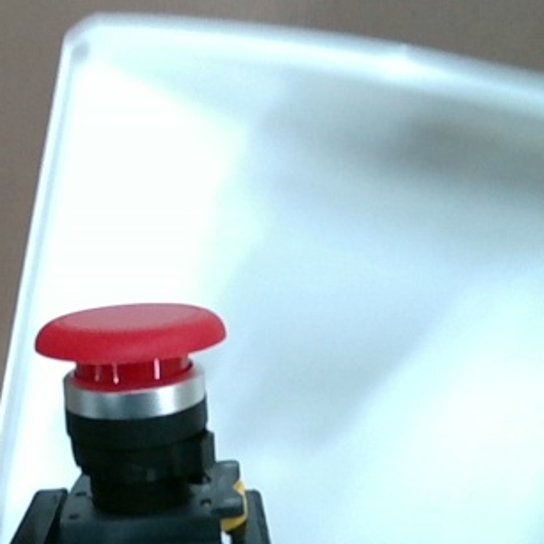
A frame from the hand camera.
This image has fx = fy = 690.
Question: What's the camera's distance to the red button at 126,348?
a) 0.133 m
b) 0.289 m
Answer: a)

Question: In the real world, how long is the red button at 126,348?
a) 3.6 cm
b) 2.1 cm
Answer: a)

